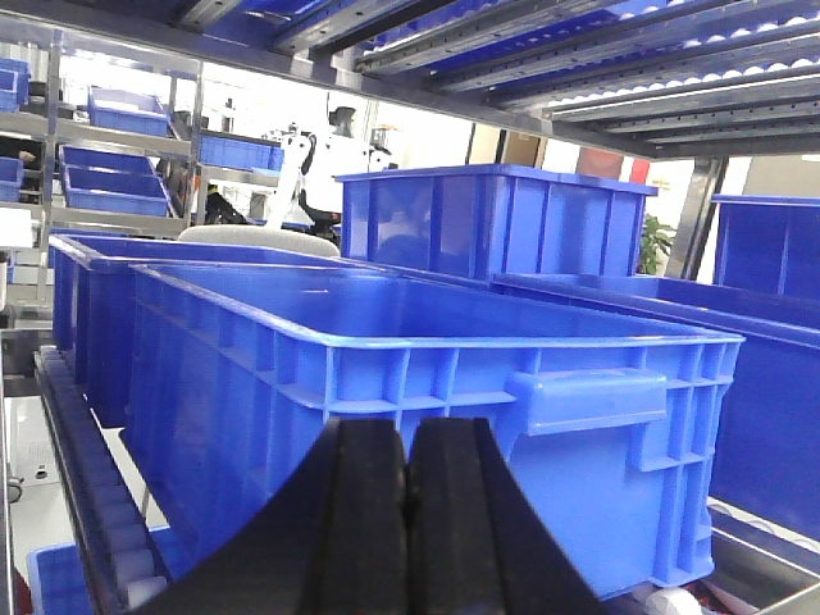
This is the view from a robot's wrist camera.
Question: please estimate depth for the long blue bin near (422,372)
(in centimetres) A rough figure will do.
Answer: about 29 cm

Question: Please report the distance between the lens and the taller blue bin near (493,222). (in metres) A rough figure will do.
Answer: about 0.84 m

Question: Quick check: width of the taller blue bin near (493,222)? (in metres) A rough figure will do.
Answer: about 0.15 m

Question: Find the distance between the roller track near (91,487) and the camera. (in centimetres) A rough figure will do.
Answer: about 52 cm

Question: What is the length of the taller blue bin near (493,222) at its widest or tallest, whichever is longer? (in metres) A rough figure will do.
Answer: about 0.51 m

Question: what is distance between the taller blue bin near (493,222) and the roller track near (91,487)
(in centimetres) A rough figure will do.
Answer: about 55 cm

